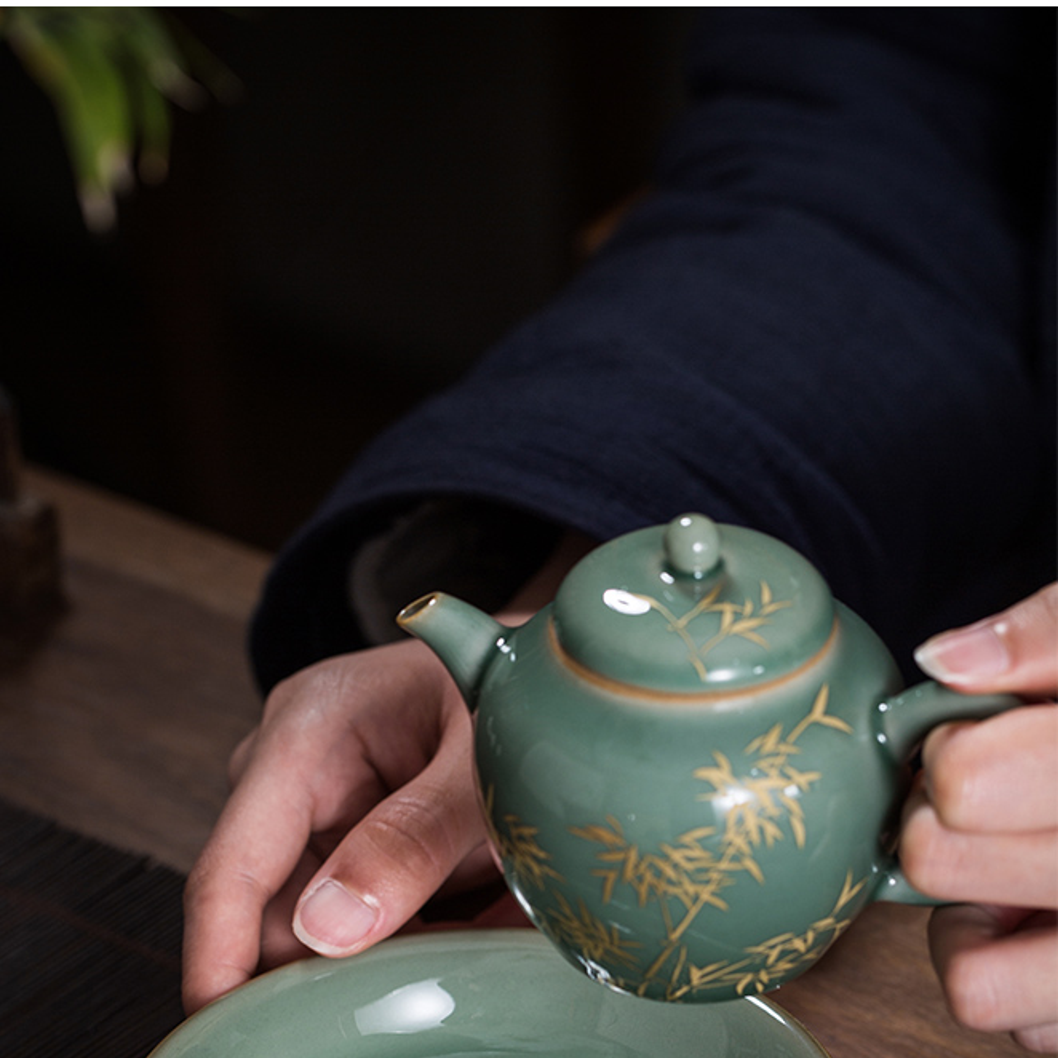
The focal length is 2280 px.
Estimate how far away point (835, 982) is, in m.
0.637
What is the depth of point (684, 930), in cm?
48.3
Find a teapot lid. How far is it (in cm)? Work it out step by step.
Pixel: (694, 609)
Endpoints: (553, 612), (831, 606)
Apparent size = √((831 − 553)² + (612 − 606)²) = 278 px
True size ≈ 5.9 cm
Distance = focal length × true size / apparent size = 2280 × 5.9 / 278 = 48.4 cm
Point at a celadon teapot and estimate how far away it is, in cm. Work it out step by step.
Pixel: (692, 759)
Endpoints: (424, 596), (922, 898)
Apparent size = √((922 − 424)² + (898 − 596)²) = 582 px
True size ≈ 12.3 cm
Distance = focal length × true size / apparent size = 2280 × 12.3 / 582 = 48.2 cm
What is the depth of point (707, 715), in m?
0.472
